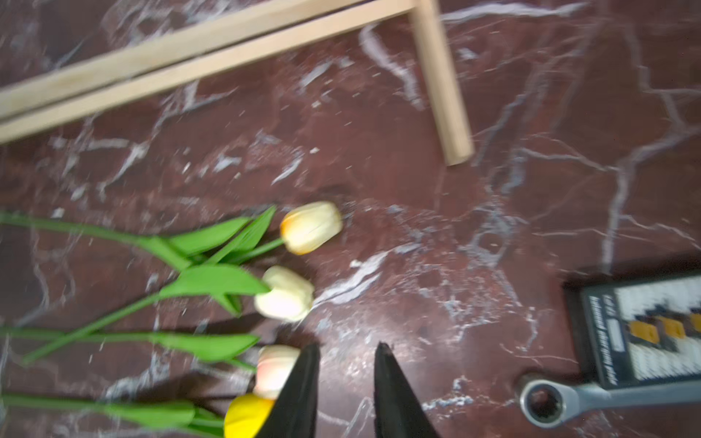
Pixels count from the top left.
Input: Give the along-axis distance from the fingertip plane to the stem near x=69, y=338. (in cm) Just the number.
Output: 9.8
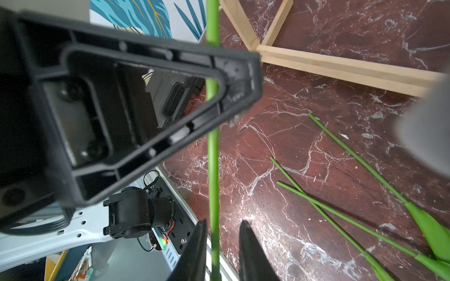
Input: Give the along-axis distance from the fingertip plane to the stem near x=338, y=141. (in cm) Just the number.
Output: 16.6
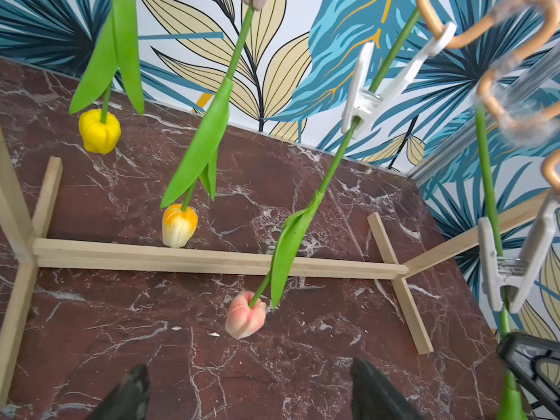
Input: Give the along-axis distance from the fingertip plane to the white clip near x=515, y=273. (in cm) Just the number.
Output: 6.5
